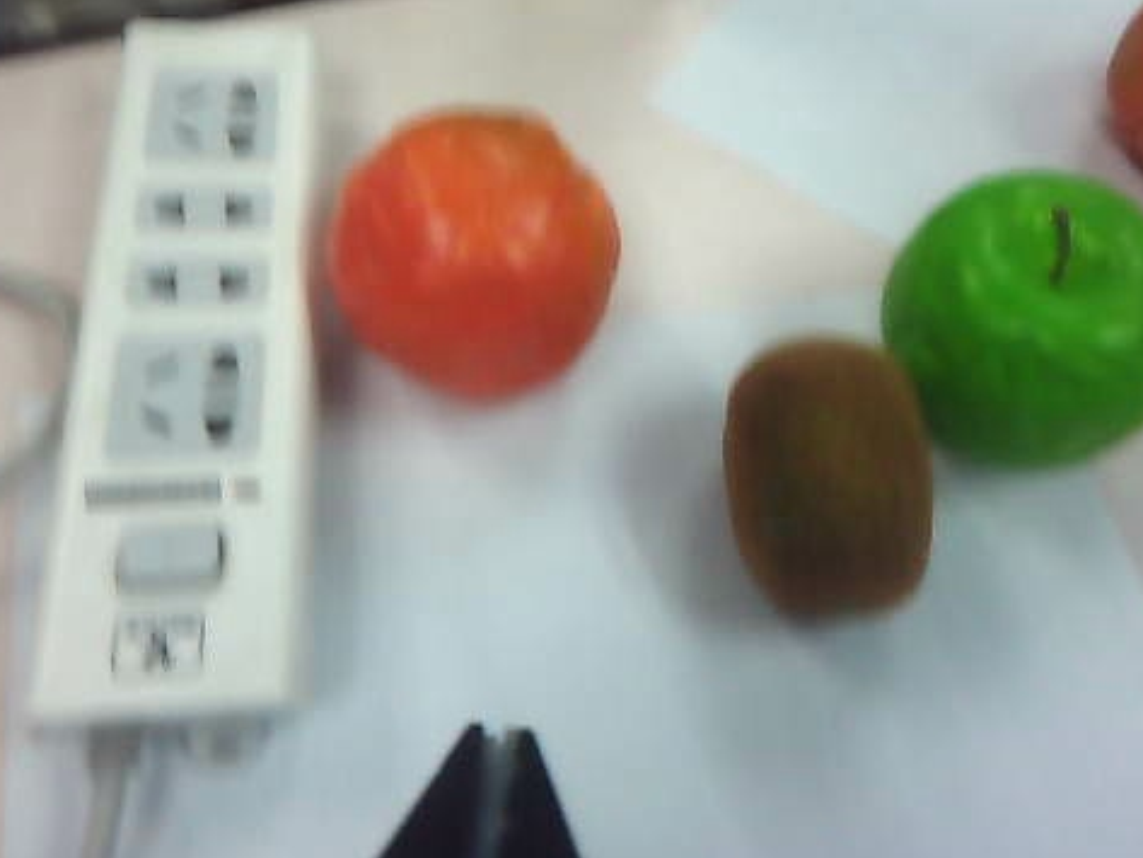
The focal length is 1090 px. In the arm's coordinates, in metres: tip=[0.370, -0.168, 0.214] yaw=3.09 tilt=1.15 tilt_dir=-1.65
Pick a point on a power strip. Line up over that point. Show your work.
Power strip: pixel (180, 552)
Where the gripper would land: below the picture
Offset right in the picture ~ -0.075 m
Offset up in the picture ~ 0.075 m
Picture right, in the arm's axes = (cos(yaw), sin(yaw)) = (cos(3.09), sin(3.09)) = (-0.999, 0.052)
Picture up, in the arm's axes = (-sin(yaw), cos(yaw)) = (-0.052, -0.999)
Move = offset right * picture right + offset up * picture up = -0.075 * (-0.999, 0.052) + 0.075 * (-0.052, -0.999) = (0.071, -0.079) m
New position = tip + move = (0.370, -0.168) + (0.071, -0.079) = (0.441, -0.247) m
Length of the move = sqrt(0.071**2 + (-0.079)**2) = 0.106 m
Lined up before the move (within 0.02 m)? 0.106 >= 0.02, so no
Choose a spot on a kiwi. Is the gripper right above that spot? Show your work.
Kiwi: pixel (830, 474)
Where the gripper would land: below the picture
Offset right in the picture ~ 0.072 m
Offset up in the picture ~ 0.098 m
Picture right, in the arm's axes = (cos(yaw), sin(yaw)) = (cos(3.09), sin(3.09)) = (-0.999, 0.052)
Picture up, in the arm's axes = (-sin(yaw), cos(yaw)) = (-0.052, -0.999)
Move = offset right * picture right + offset up * picture up = 0.072 * (-0.999, 0.052) + 0.098 * (-0.052, -0.999) = (-0.077, -0.094) m
New position = tip + move = (0.370, -0.168) + (-0.077, -0.094) = (0.293, -0.262) m
Length of the move = sqrt((-0.077)**2 + (-0.094)**2) = 0.122 m
Lined up (within 0.02 m)? 0.122 >= 0.02, so no
